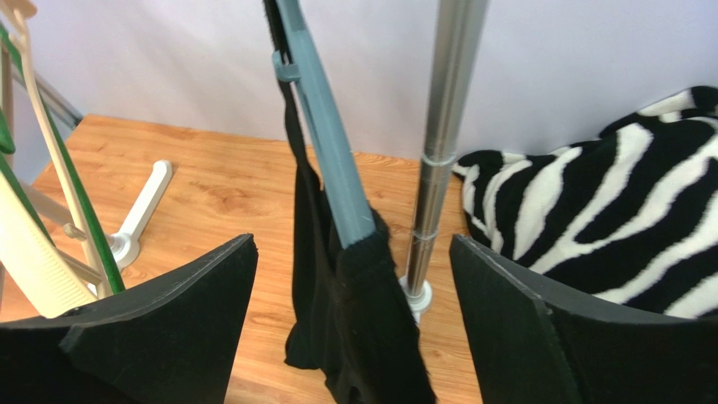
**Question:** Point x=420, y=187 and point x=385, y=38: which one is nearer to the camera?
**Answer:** point x=420, y=187

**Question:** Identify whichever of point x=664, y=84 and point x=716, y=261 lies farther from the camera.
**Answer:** point x=664, y=84

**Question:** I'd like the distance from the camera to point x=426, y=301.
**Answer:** 53.0 centimeters

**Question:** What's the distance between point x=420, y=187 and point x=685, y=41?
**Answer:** 38.0 centimeters

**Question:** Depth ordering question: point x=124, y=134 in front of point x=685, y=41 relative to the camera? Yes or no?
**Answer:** no

